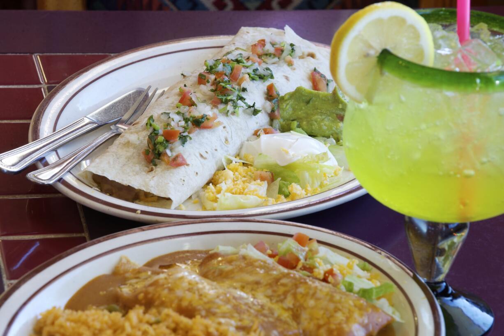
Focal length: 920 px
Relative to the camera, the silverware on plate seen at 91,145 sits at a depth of 763 millimetres.
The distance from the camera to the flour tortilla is 785 millimetres.
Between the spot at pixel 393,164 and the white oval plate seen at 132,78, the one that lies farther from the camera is the white oval plate seen at 132,78.
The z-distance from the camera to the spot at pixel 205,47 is 943 millimetres.
